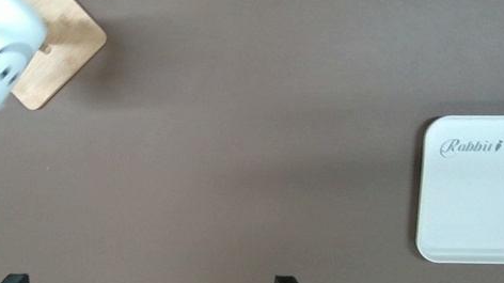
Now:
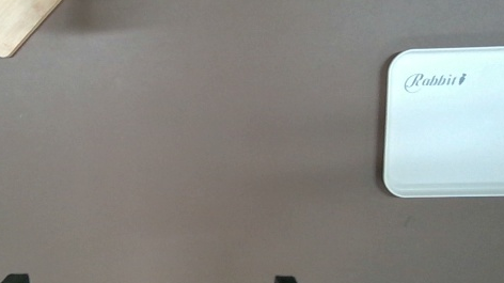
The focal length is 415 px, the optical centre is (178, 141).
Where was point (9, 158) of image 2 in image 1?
[33, 211]
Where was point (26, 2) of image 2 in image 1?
[58, 55]
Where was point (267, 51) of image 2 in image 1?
[303, 112]
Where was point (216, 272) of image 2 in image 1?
out of view
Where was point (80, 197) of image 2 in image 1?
[106, 252]
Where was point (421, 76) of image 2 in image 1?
[457, 141]
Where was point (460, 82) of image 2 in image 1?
[496, 149]
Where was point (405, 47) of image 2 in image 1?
[443, 113]
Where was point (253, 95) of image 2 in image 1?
[287, 155]
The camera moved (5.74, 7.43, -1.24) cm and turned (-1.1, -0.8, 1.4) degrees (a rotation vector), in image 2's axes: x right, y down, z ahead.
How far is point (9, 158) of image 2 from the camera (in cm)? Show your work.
In image 1: (33, 211)
Lens distortion: small
Corrected for the turn = (33, 211) rotated by (1.1, 0.8, -1.4) degrees = (42, 206)
Disparity in y = 206 − 158 = 48 px
Pixels from centre = 206 − 141 = 65 px
Depth = (focal length × move down − pixels from centre × move ahead) ÷ disparity = (415 × 7.43 − 65 × (-1.24)) ÷ 48 = (3083.45 − (-80.6)) ÷ 48 = 3164.05 ÷ 48 = 65.9 cm
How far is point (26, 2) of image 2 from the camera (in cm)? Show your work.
In image 1: (58, 55)
Lens distortion: small
Corrected for the turn = (58, 55) rotated by (1.1, 0.8, -1.4) degrees = (62, 50)
Disparity in y = 50 − 2 = 48 px
Pixels from centre = 50 − 141 = -91 px
Depth = (focal length × move down − pixels from centre × move ahead) ÷ disparity = (415 × 7.43 − (-91) × (-1.24)) ÷ 48 = (3083.45 − 112.84) ÷ 48 = 2970.61 ÷ 48 = 61.9 cm
